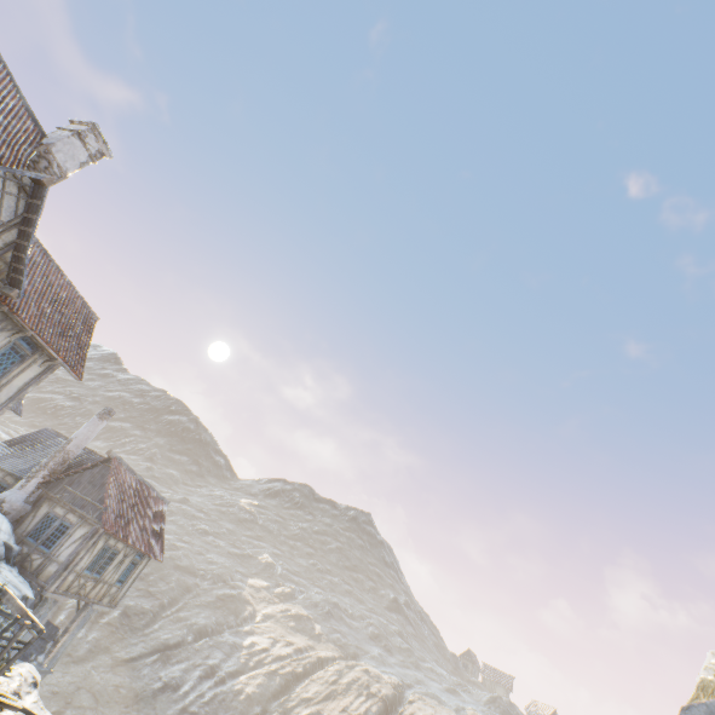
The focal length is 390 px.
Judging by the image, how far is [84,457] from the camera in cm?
2379

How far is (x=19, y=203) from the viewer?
479 inches

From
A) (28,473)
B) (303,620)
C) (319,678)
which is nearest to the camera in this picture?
(28,473)

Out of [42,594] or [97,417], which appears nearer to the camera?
[42,594]

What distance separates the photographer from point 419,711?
143ft

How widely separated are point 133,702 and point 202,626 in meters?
13.2

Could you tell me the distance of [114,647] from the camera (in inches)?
1453

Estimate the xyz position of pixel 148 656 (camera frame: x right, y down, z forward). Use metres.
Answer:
(-20.10, 28.74, 37.75)

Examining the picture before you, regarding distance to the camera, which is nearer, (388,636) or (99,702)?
(99,702)

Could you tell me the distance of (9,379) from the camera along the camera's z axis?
47.1 ft

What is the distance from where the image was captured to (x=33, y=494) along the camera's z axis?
19.9 meters

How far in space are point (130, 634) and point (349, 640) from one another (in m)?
33.3

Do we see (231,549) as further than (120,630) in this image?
Yes

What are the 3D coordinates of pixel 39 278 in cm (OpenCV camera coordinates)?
(-1246, -309, 1526)

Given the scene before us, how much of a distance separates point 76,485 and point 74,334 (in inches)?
344

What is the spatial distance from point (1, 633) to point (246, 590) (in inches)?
2471

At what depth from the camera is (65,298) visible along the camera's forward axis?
16707 millimetres

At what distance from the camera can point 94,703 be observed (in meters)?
30.4

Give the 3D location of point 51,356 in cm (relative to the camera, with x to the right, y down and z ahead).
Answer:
(-1211, -5, 1544)

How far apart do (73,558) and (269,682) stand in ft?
108

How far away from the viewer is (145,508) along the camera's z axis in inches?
933

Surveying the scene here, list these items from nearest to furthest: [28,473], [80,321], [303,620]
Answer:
1. [80,321]
2. [28,473]
3. [303,620]

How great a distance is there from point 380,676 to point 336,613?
768 inches
